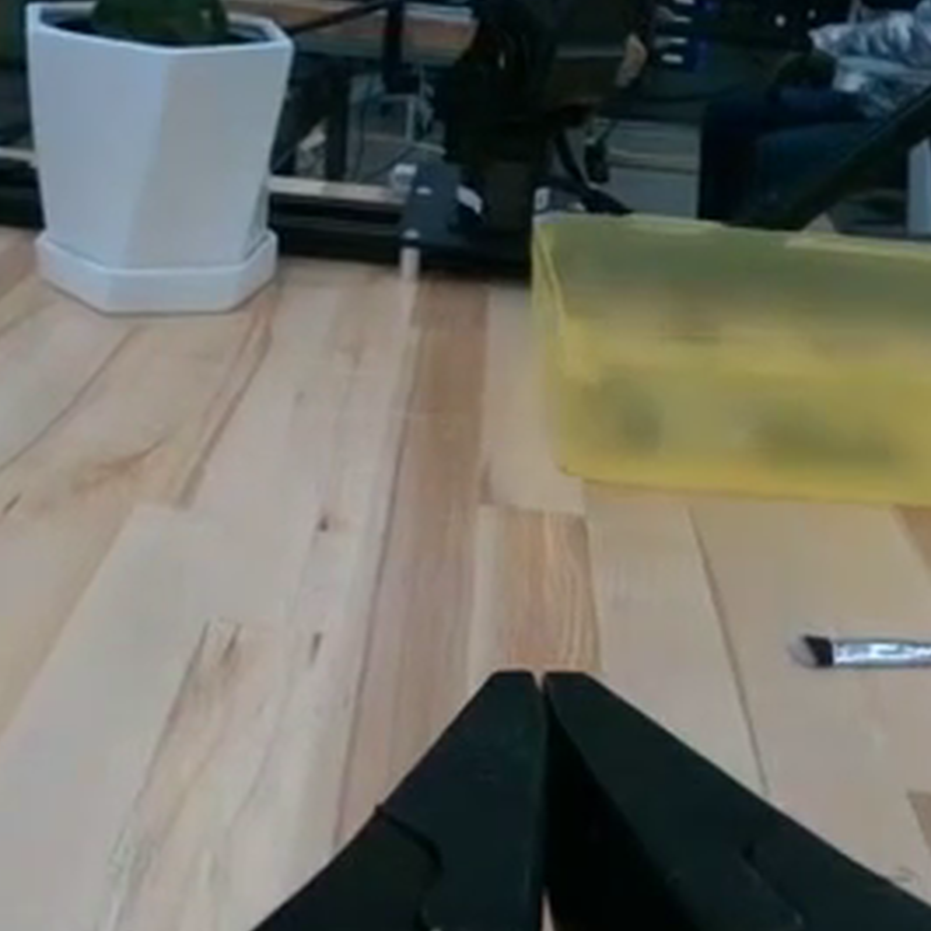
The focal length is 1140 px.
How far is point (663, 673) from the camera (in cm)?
37.6
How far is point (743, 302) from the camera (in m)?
0.642
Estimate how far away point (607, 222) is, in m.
0.623
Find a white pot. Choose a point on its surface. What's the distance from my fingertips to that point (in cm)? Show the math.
Where the fingertips would meet: at (553, 728), depth: about 11.0 cm
White pot: at (148, 113), depth: about 54.9 cm
Ahead = object depth - fingertip depth = 54.9 - 11.0 = 43.9 cm
Right of the fingertips: about -15.6 cm
Down from the fingertips: about -22.1 cm
Distance = sqrt(ahead^2 + right^2 + down^2) = sqrt(43.9^2 + (-15.6)^2 + (-22.1)^2) = 51.6 cm
